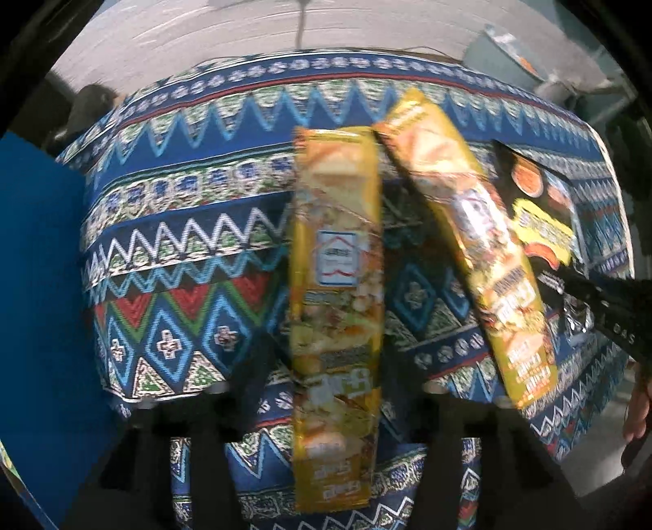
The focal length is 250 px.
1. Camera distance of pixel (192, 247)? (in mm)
roughly 93 mm
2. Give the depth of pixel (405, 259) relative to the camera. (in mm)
roughly 105 mm
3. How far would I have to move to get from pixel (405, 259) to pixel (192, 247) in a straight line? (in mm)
roughly 91 mm
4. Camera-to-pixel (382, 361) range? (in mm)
roughly 88 mm
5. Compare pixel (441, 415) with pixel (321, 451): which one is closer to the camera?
pixel (441, 415)
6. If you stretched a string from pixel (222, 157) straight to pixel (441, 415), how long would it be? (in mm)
roughly 132 mm
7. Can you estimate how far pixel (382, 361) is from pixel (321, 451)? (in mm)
roughly 48 mm
